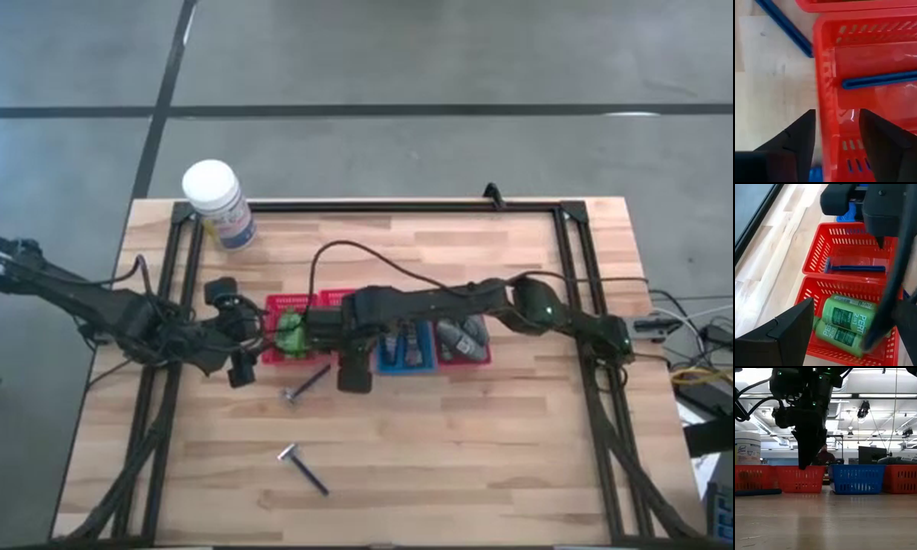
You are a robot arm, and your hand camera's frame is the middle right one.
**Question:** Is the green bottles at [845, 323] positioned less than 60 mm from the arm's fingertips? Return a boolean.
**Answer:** False

